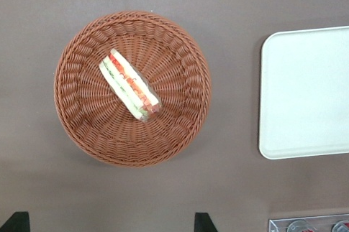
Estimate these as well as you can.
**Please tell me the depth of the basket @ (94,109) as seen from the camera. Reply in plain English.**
That's 0.576 meters.

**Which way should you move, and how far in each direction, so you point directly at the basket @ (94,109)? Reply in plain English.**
Move the gripper 0.070 meters left and 0.020 meters up.

